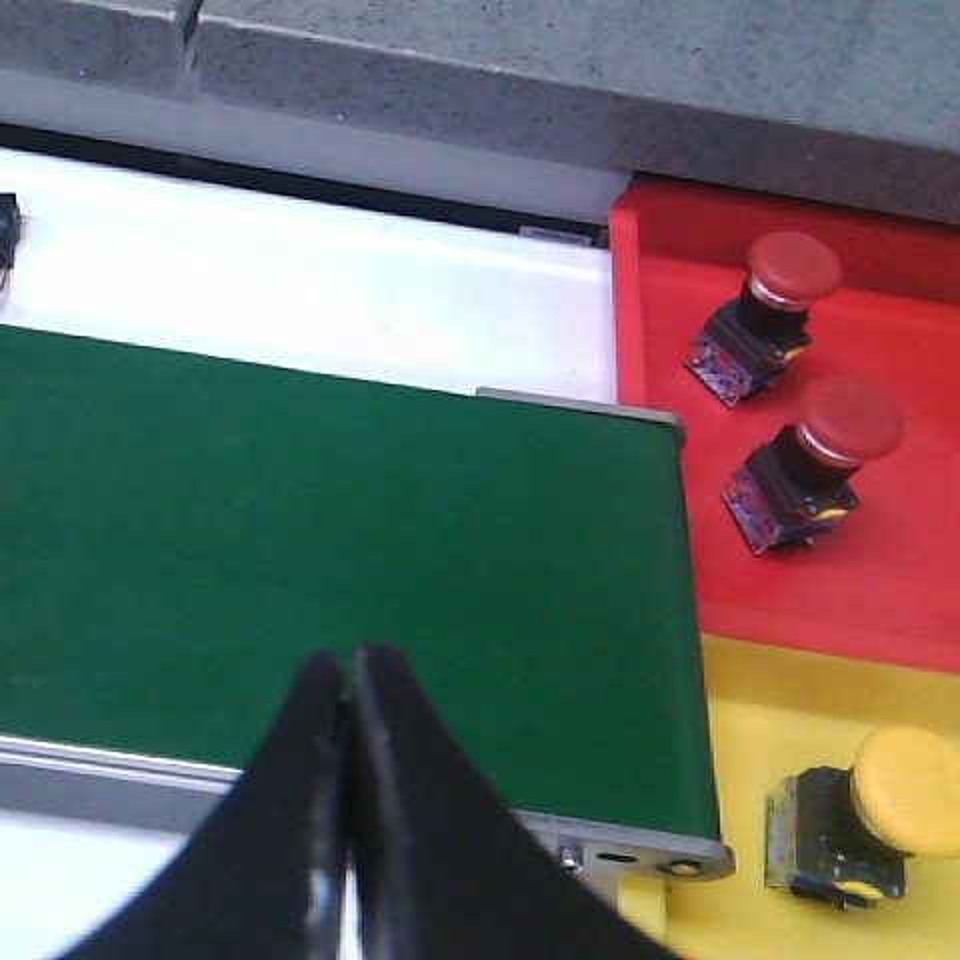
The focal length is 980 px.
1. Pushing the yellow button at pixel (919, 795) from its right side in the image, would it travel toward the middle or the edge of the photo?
the middle
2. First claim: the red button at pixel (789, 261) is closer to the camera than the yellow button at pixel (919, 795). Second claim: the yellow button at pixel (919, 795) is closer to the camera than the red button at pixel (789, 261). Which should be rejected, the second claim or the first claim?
the first claim
